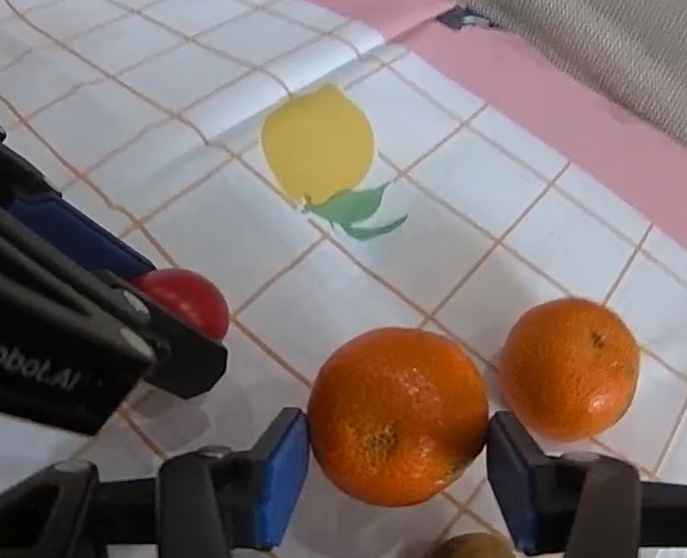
What's the camera-distance offset of point x=253, y=239 beyond point x=492, y=531? -> 0.049 m
Any idea how far point x=622, y=456 is from point x=527, y=382? -> 0.050 m
Who's farther from the camera here, point x=72, y=131 or point x=648, y=450? -> Point x=72, y=131
